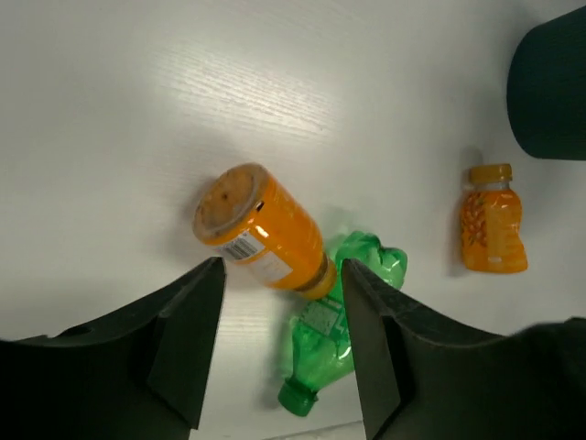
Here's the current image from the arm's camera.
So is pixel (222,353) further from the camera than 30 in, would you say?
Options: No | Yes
No
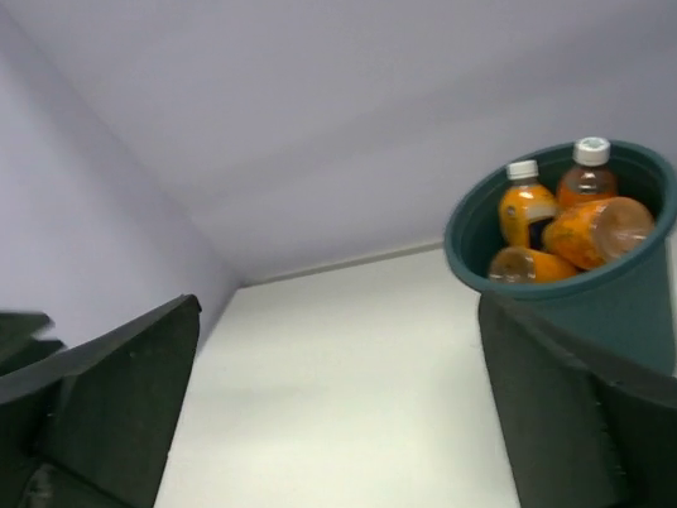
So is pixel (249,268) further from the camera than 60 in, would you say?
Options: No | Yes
No
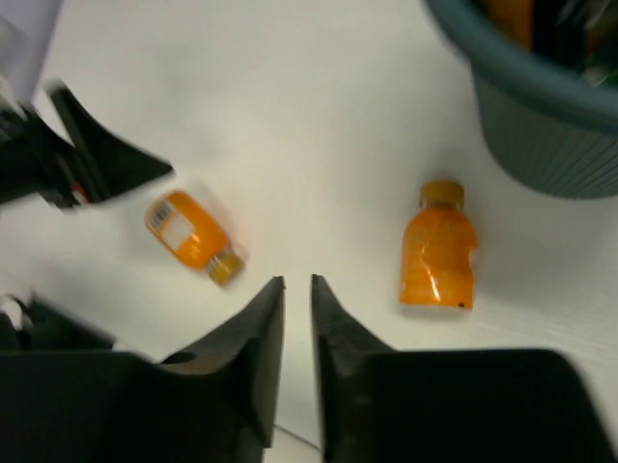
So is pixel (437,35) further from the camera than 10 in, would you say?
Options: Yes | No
Yes
